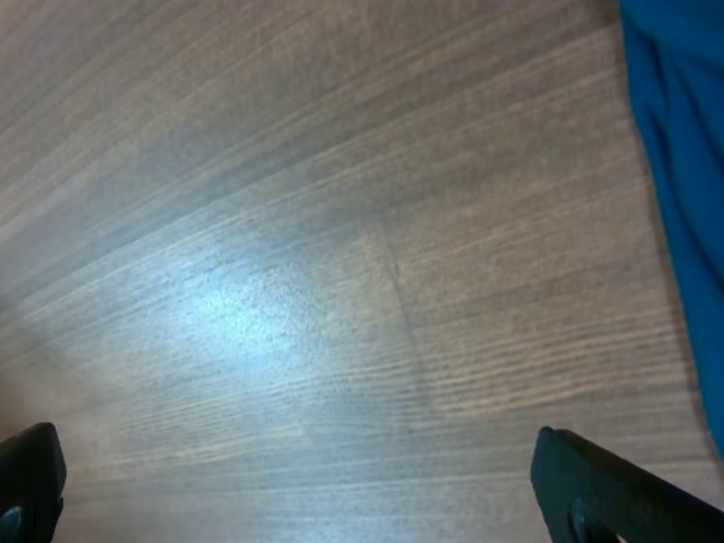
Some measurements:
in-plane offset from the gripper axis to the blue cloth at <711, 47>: right 13.3 centimetres; up 7.2 centimetres
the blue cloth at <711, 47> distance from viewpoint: 16.1 centimetres
